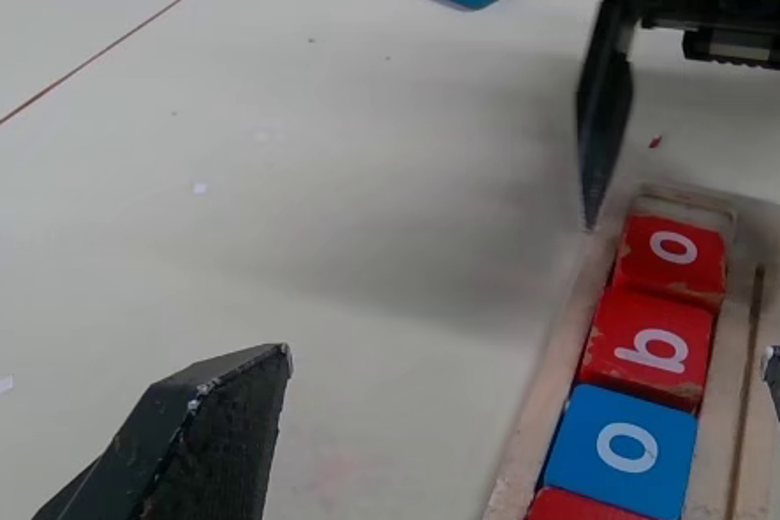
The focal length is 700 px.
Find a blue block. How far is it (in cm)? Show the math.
Pixel: (624, 448)
Edge pixels: (558, 431), (690, 472)
Size in the image = √((690 − 558)² + (472 − 431)²) = 138 px
Actual size ≈ 3.1 cm
Distance from the camera = focal length × actual size ÷ size in the image = 700 × 3.1 ÷ 138 = 15.7 cm
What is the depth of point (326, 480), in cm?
17.1
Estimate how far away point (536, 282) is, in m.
0.22
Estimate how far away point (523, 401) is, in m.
0.19
